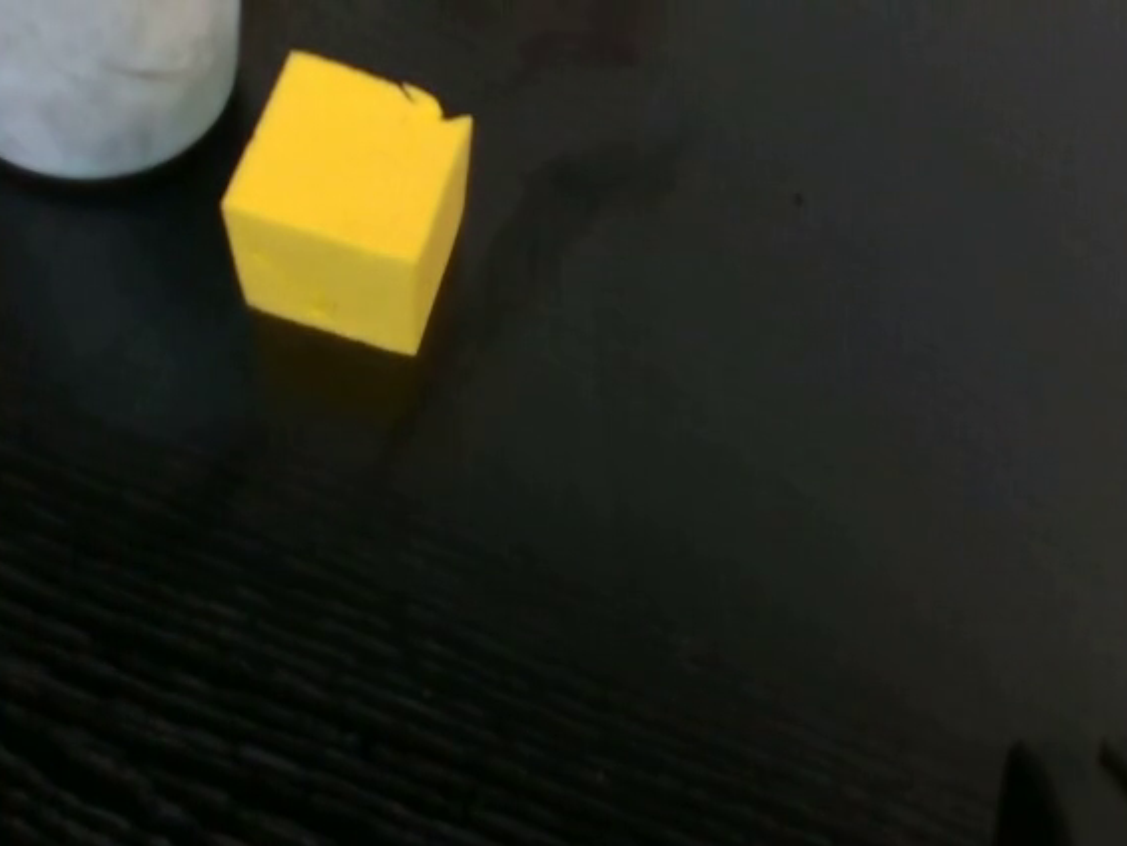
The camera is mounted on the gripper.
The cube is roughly 45 millimeters across.
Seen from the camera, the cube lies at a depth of 221 millimeters.
